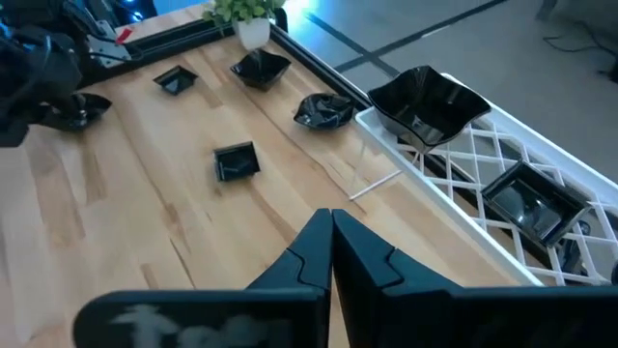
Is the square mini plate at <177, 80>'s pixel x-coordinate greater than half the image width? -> no
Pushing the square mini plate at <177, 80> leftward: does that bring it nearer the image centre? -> no
